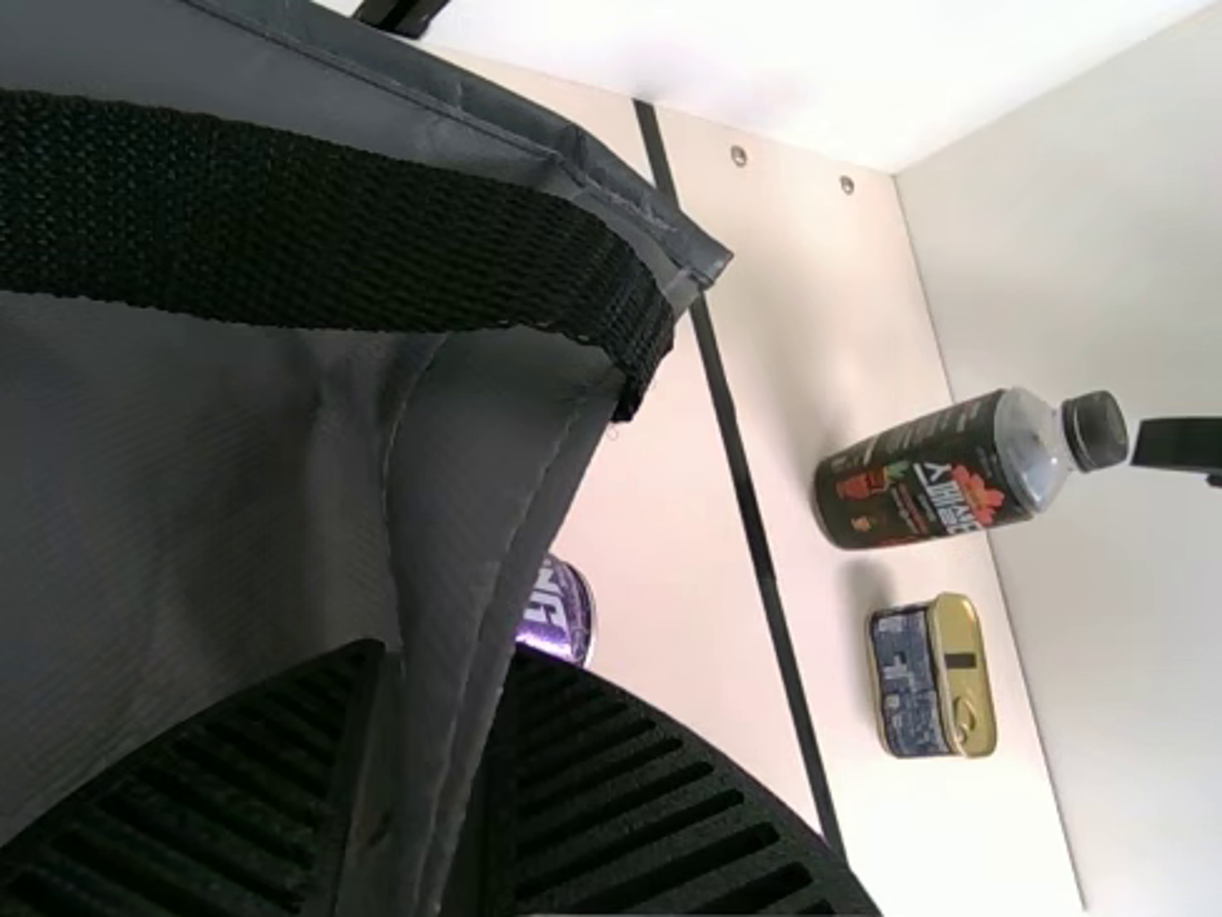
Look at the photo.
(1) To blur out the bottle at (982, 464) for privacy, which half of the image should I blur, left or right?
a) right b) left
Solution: a) right
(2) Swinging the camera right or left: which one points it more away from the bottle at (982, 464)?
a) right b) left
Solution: b) left
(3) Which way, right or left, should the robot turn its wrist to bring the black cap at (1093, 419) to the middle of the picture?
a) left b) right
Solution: b) right
